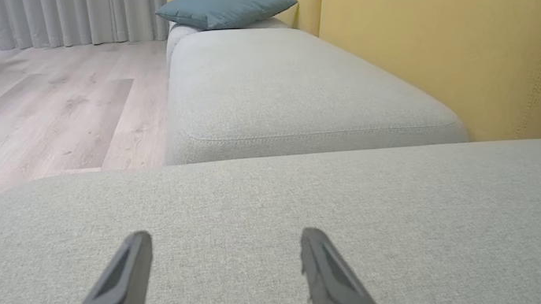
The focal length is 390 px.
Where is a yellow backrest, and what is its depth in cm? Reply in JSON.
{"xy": [530, 11], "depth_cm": 60.6}
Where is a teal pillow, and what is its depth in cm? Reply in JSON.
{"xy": [236, 5], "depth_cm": 163.5}
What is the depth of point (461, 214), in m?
0.354
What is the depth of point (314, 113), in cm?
70.3
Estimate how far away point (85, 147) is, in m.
1.494
